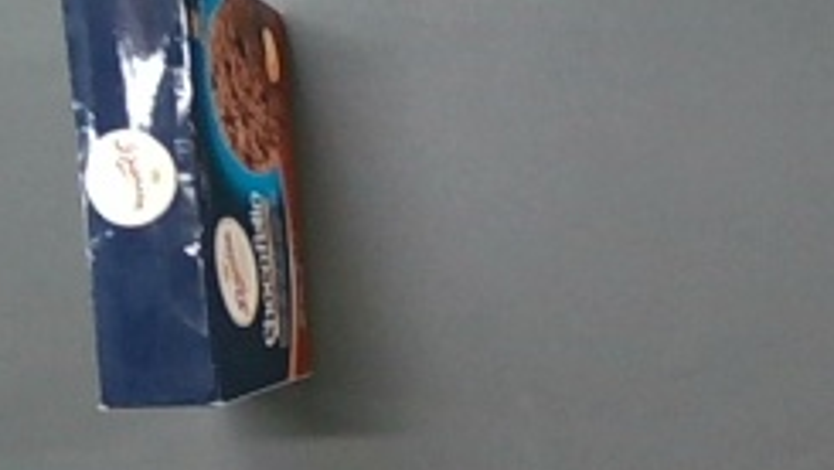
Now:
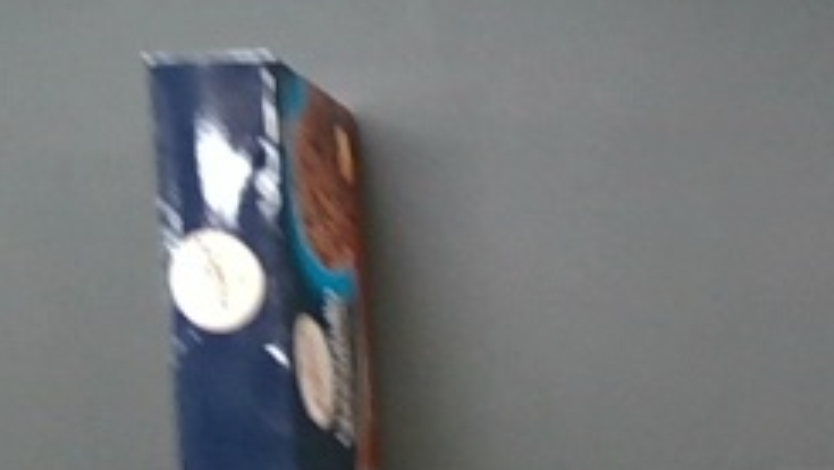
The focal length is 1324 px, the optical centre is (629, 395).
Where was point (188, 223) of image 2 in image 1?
[102, 119]
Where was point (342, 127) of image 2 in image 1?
[268, 27]
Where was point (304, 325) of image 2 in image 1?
[227, 226]
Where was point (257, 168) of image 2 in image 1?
[172, 65]
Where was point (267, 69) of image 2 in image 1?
out of view
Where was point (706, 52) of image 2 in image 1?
out of view
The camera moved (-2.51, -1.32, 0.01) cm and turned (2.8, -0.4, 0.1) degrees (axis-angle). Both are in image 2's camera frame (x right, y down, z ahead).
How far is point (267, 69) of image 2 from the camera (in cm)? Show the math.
Match in image 1: out of view, so can't triangulate
Depth ≈ 42.6 cm
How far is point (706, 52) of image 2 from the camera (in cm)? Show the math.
Match in image 1: out of view, so can't triangulate
Depth ≈ 55.4 cm
